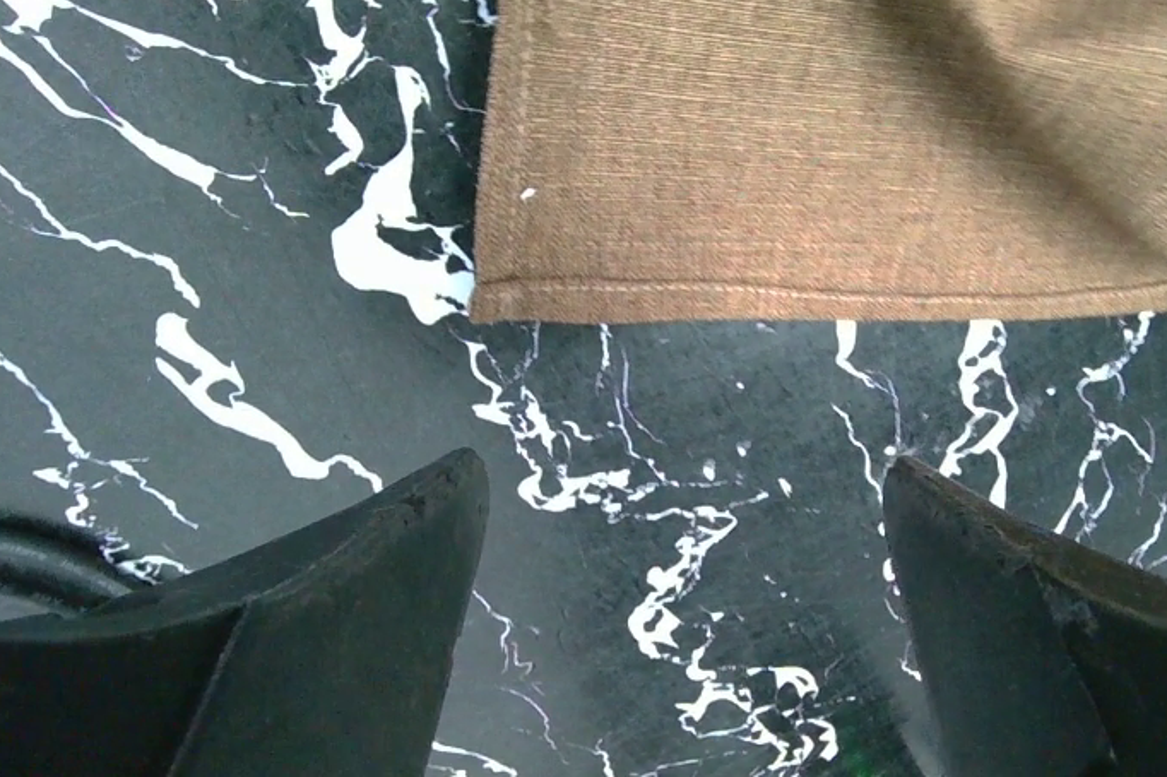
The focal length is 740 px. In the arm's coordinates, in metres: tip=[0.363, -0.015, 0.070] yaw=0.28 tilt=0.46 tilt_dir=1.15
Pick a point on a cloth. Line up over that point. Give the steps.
Cloth: pixel (810, 136)
Where the gripper would land: (621, 343)
Offset right in the picture ≈ 0.049 m
Offset up in the picture ≈ 0.050 m
Picture right, in the arm's axes = (cos(yaw), sin(yaw)) = (cos(0.28), sin(0.28)) = (0.961, 0.276)
Picture up, in the arm's axes = (-sin(yaw), cos(yaw)) = (-0.276, 0.961)
Move = offset right × picture right + offset up × picture up = 0.049 × (0.961, 0.276) + 0.050 × (-0.276, 0.961) = (0.033, 0.062) m
New position = tip + move = (0.363, -0.015) + (0.033, 0.062) = (0.396, 0.047) m
Distance to move = √(0.033² + 0.062²) = 0.070 m
Already lined up (within 0.02 m)? 0.070 ≥ 0.02, so no
